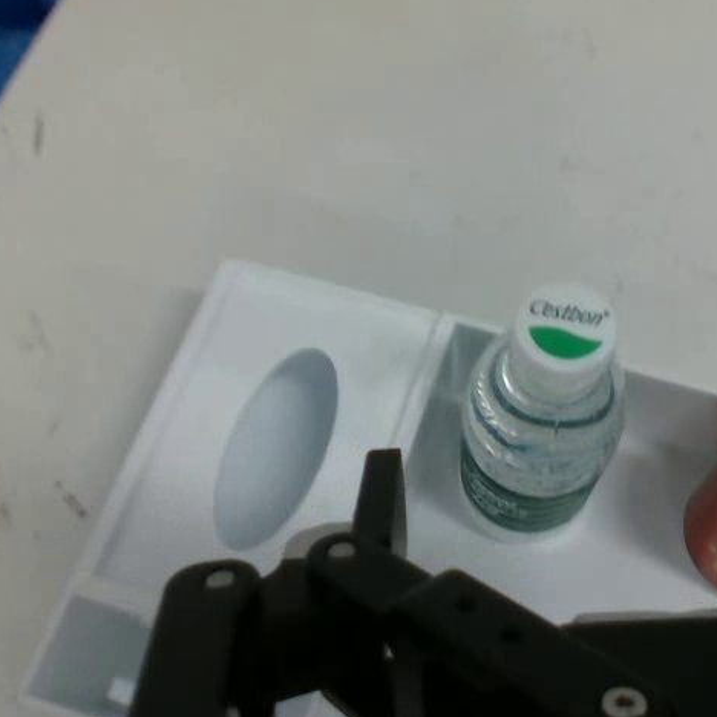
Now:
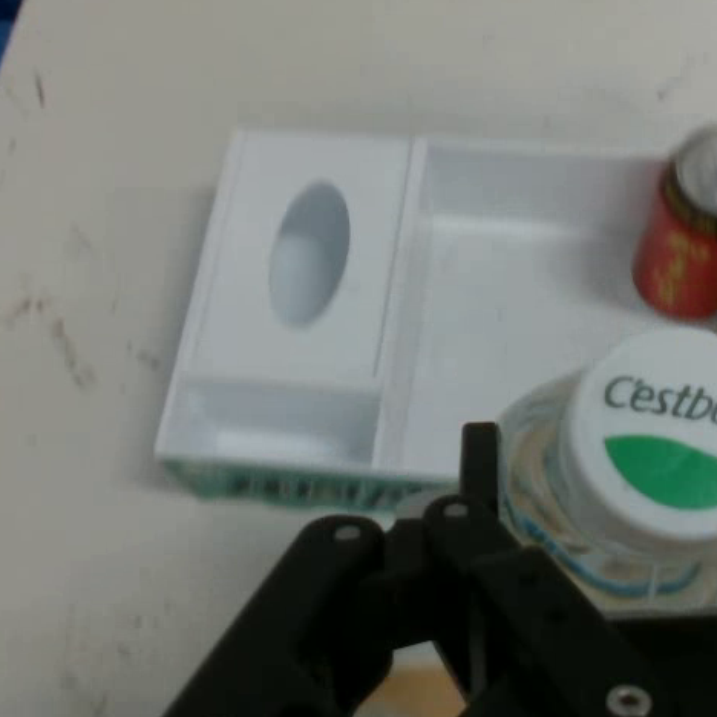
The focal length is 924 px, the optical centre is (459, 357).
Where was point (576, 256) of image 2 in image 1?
[620, 475]
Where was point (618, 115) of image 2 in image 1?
[708, 294]
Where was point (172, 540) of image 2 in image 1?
out of view
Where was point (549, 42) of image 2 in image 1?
[642, 182]
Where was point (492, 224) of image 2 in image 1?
hidden
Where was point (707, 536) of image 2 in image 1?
out of view
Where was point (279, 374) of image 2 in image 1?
hidden
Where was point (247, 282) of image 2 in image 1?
[189, 471]
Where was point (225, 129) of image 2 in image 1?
[236, 224]
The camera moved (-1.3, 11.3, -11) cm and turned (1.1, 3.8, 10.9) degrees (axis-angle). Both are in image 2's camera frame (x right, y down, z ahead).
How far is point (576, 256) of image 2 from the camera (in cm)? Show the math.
Match in image 1: (620, 475)
Lens distortion: small
With the camera's turn undone = (620, 475) rotated by (-1.1, -3.8, -10.9) degrees = (579, 465)
Disparity in y = 465 − 256 = 209 px
Pixels from centre = 465 − 357 = 108 px
Depth = (focal length × move down − pixels from centre × move ahead) / disparity = (924 × 11.3 − 108 × (-11)) / 209 = (10441.2 − (-1188)) / 209 = 11629.2 / 209 = 55.6 cm
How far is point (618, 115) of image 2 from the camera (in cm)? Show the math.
Match in image 1: (708, 294)
Lens distortion: small
With the camera's turn undone = (708, 294) rotated by (-1.1, -3.8, -10.9) degrees = (629, 273)
Disparity in y = 273 − 115 = 158 px
Pixels from centre = 273 − 357 = -84 px
Depth = (focal length × move down − pixels from centre × move ahead) / disparity = (924 × 11.3 − (-84) × (-11)) / 158 = (10441.2 − 924) / 158 = 9517.2 / 158 = 60.2 cm
